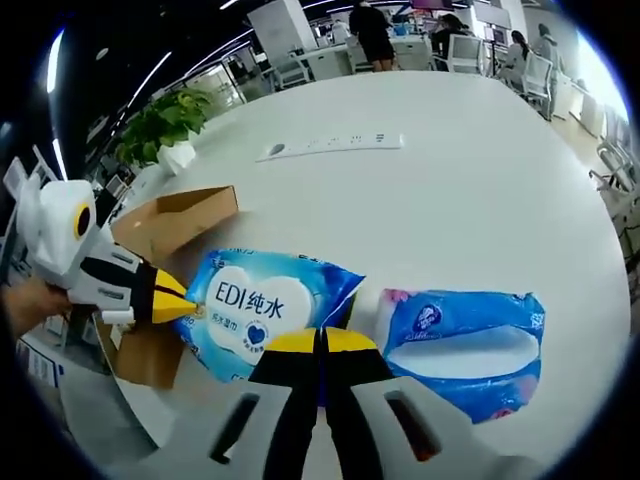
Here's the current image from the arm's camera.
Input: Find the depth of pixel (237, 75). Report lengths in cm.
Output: The depth is 419.3 centimetres.
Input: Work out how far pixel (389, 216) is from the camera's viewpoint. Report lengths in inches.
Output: Looks like 9.0 inches.
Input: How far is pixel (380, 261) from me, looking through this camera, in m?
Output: It's roughly 0.200 metres from the lens.
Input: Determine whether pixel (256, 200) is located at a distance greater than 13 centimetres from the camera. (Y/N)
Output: Y
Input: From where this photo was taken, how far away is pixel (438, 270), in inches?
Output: Around 6.9 inches.
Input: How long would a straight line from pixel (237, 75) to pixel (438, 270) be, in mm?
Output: Close to 6447 millimetres.
